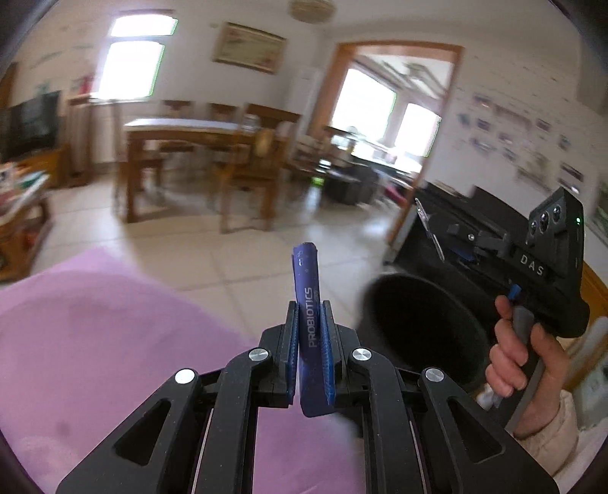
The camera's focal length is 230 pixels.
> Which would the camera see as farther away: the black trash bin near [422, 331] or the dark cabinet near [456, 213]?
the dark cabinet
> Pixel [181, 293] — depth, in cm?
112.6cm
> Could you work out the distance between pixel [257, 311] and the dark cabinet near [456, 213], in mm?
1440mm
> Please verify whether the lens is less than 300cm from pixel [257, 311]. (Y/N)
Y
